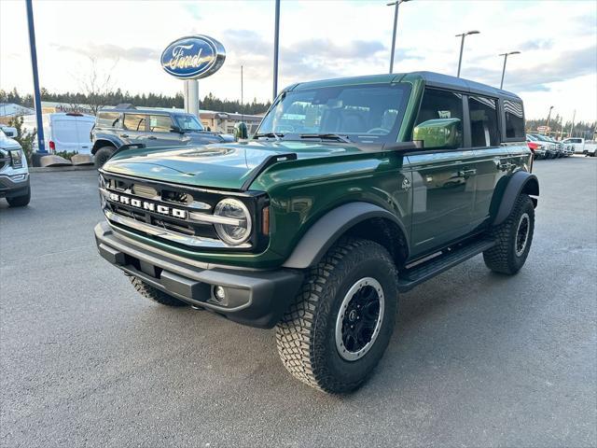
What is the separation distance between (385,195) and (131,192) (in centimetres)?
163

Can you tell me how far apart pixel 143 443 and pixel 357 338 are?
1318 mm

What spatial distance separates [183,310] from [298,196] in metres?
1.95

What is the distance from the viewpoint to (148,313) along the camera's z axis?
3.65 m

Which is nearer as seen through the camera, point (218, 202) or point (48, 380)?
point (218, 202)

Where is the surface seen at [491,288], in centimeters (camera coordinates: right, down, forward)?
(199, 67, 447)

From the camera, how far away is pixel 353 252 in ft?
8.34

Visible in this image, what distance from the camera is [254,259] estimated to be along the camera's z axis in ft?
7.29

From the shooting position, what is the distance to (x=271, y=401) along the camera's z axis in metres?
2.54

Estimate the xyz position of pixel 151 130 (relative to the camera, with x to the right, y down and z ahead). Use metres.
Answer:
(-4.42, -2.82, 13.03)

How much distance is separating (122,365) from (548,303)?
375 cm

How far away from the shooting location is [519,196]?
471 centimetres

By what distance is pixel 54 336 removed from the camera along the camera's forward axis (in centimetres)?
321

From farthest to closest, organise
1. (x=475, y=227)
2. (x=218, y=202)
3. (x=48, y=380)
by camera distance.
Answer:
1. (x=475, y=227)
2. (x=48, y=380)
3. (x=218, y=202)

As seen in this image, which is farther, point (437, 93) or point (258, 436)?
point (437, 93)

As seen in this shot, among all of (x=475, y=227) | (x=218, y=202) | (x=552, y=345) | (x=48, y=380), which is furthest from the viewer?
(x=475, y=227)

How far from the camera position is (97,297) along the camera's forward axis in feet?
12.9

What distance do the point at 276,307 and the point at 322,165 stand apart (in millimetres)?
840

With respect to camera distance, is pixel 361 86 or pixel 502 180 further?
pixel 502 180

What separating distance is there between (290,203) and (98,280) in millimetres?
2956

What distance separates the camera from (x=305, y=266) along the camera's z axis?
2.25 meters

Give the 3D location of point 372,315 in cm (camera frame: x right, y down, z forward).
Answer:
(47, 59, 277)

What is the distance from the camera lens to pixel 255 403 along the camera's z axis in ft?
8.26
